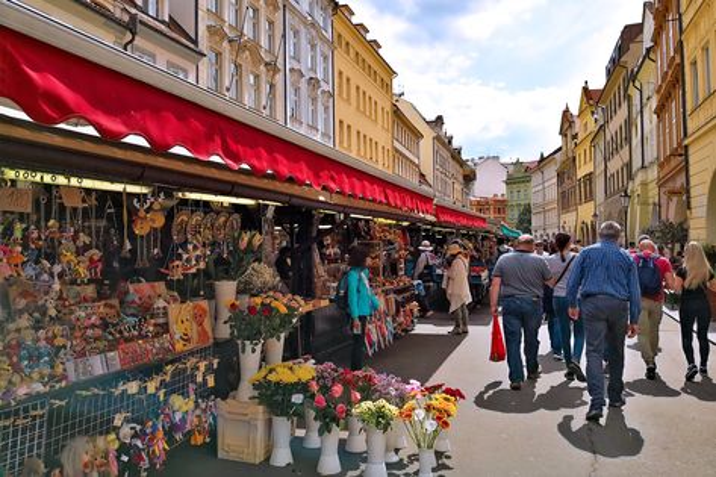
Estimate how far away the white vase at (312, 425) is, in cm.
507.0
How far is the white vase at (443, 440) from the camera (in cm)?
498.8
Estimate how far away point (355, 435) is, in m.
4.996
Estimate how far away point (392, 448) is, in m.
4.824
